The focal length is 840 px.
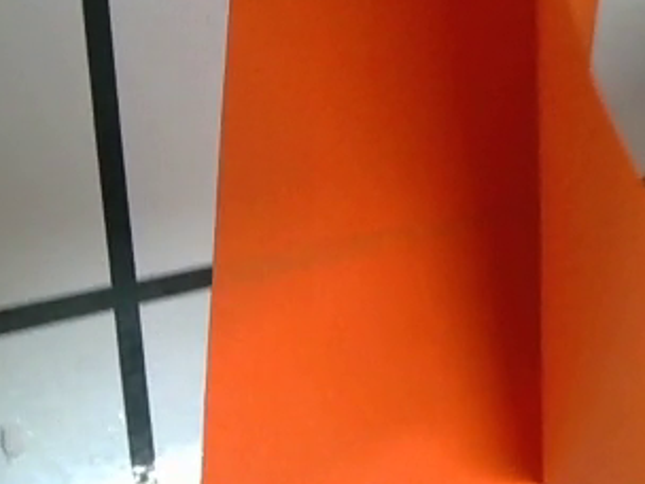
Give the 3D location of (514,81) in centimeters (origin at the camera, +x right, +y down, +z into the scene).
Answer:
(4.3, -3.6, 18.3)

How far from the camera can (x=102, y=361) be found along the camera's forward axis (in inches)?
5.27

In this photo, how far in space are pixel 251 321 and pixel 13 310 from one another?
0.039m

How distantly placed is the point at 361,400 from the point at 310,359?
16 mm

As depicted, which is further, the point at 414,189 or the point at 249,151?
the point at 414,189

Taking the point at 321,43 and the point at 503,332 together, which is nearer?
the point at 321,43

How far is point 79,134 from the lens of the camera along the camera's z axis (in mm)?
127

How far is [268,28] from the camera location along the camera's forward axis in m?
0.144

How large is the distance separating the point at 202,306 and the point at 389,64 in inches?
2.29

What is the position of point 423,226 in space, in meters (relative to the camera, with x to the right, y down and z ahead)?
(0.021, -0.003, 0.171)

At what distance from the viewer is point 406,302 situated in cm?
17.1

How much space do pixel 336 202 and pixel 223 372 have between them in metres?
0.037

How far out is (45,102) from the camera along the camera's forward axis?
0.124 meters

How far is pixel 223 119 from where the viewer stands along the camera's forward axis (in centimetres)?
14.1

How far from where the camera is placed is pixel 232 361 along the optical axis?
148mm

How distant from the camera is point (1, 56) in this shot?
0.392 ft

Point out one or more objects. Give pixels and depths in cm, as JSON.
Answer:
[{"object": "paper", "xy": [376, 134], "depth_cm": 16.1}]
